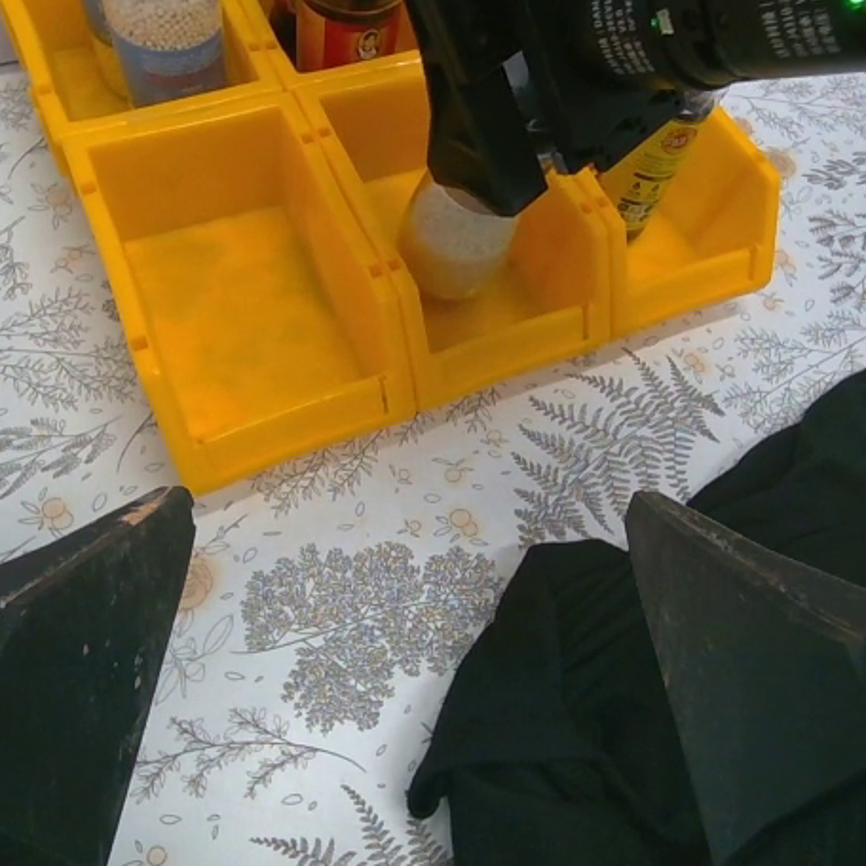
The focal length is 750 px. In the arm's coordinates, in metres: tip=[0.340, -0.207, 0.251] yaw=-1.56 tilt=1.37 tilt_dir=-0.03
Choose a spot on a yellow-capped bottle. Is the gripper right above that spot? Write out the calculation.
Yellow-capped bottle: at (635, 183)
Where the gripper would land: (331, 681)
Error right in the image ≈ 0.155 m
Error up in the image ≈ 0.269 m
Image right, in the arm's axes = (cos(yaw), sin(yaw)) = (cos(-1.56), sin(-1.56)) = (0.011, -1.000)
Image up, in the arm's axes = (-sin(yaw), cos(yaw)) = (1.000, 0.011)
Move = error right × image right + error up × image up = 0.155 × (0.011, -1.000) + 0.269 × (1.000, 0.011) = (0.271, -0.152) m
Goal = tip + move = (0.340, -0.207) + (0.271, -0.152) = (0.611, -0.359) m
Length of the move = √(0.271² + (-0.152)²) = 0.311 m
Lined up (within 0.02 m)? 0.311 ≥ 0.02, so no
